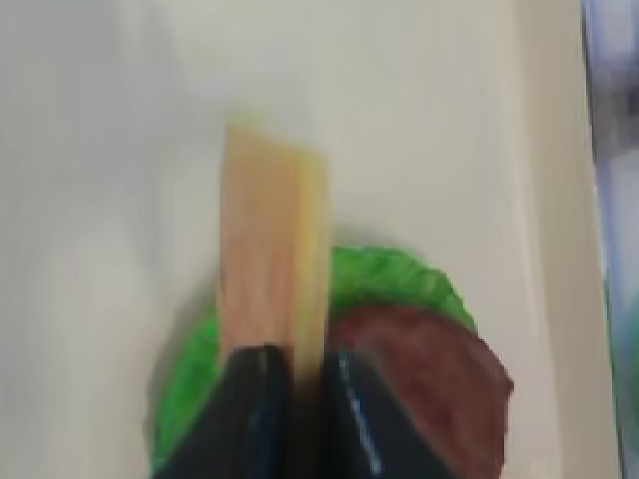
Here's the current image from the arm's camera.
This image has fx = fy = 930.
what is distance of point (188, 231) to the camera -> approximately 30.2 cm
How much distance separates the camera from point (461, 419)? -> approximately 31.6 cm
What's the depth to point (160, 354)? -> approximately 30.7 cm
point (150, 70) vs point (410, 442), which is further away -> point (150, 70)
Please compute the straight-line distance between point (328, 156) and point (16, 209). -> approximately 10.5 cm
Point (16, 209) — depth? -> approximately 27.6 cm
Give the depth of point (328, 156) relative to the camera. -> approximately 31.9 cm
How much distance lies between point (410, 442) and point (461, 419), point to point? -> approximately 22.9 cm
